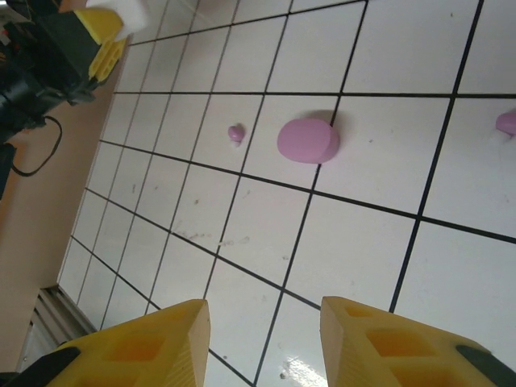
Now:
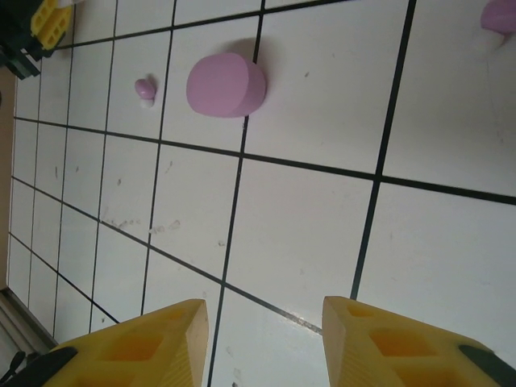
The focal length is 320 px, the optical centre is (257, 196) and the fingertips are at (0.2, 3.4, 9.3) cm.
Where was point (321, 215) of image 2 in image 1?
[372, 241]
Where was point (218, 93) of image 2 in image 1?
[304, 145]
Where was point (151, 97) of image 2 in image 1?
[238, 140]
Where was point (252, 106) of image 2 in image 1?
[327, 157]
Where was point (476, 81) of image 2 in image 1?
[492, 161]
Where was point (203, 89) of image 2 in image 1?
[292, 141]
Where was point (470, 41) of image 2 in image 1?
[489, 136]
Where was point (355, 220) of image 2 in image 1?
[399, 247]
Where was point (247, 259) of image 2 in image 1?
[307, 271]
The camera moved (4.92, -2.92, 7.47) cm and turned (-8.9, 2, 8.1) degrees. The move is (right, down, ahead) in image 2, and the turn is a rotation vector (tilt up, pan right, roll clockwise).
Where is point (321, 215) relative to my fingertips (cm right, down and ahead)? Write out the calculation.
Match in image 1: (372, 241)
Lens distortion: small
With the camera's turn undone = (372, 241) rotated by (8.9, -2, -8.1) degrees = (361, 175)
Shift in x = 361 - 321 = 40 px
Pixels from centre = 361 - 257 = 104 px
Depth = (focal length * move right - pixels from centre * move ahead) / shift = (320 * 4.92 - 104 * 7.47) / 40 = (1574.4 - 776.88) / 40 = 797.52 / 40 = 19.9 cm
Right of the camera = (x - centre x) * depth / focal length = (321 - 257) * 19.9 / 320 = 4.0 cm
Down from the camera = (y - centre y) * depth / focal length = (215 - 196) * 19.9 / 320 = 1.2 cm
Offset = (right, down, depth) - fingertips = (4.0, 1.2, 19.9) - (0.2, 3.4, 9.3) = (3.8, -2.2, 10.6) cm
Between the fingers? no
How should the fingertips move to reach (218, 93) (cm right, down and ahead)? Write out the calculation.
Match in image 1: (304, 145)
Lens distortion: small
With the camera's turn undone = (304, 145) rotated by (8.9, -2, -8.1) degrees = (283, 87)
Shift in x = 283 - 218 = 65 px
Pixels from centre = 283 - 257 = 26 px
Depth = (focal length * move right - pixels from centre * move ahead) / shift = (320 * 4.92 - 26 * 7.47) / 65 = (1574.4 - 194.22) / 65 = 1380.18 / 65 = 21.2 cm
Right of the camera = (x - centre x) * depth / focal length = (218 - 257) * 21.2 / 320 = -2.6 cm
Down from the camera = (y - centre y) * depth / focal length = (93 - 196) * 21.2 / 320 = -6.8 cm
Offset = (right, down, depth) - fingertips = (-2.6, -6.8, 21.2) - (0.2, 3.4, 9.3) = (-2.8, -10.2, 11.9) cm
Between the fingers? no
